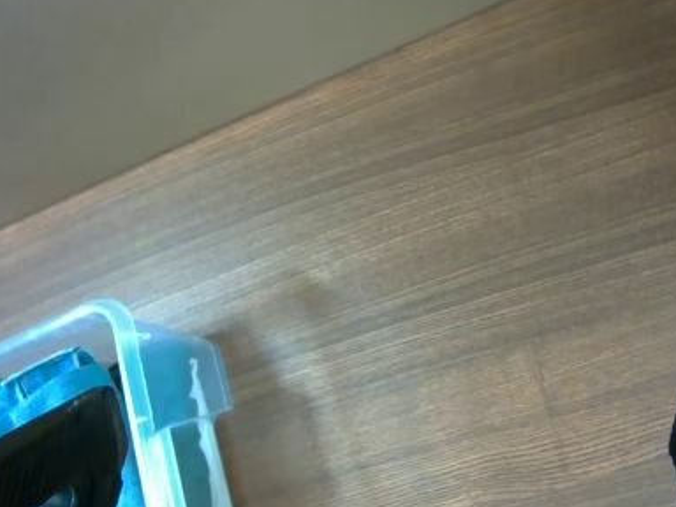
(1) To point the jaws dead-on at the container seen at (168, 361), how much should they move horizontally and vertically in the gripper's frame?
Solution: Left: 17.9 cm, then down: 20.3 cm.
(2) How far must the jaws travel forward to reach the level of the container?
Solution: 25.7 cm.
